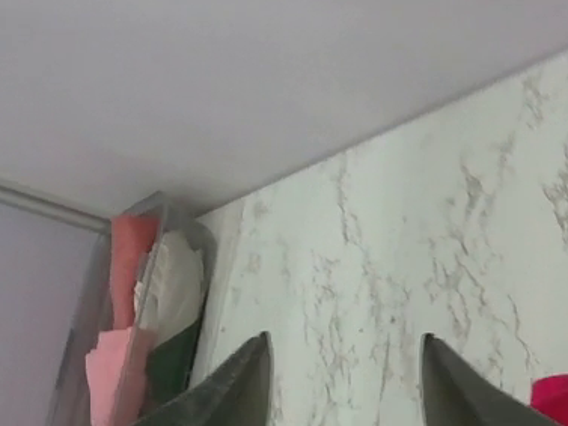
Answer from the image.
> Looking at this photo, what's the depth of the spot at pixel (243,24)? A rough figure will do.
Roughly 0.44 m.
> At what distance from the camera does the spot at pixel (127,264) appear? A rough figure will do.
That's 0.78 m.
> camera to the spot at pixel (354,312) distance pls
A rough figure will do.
Around 0.48 m.
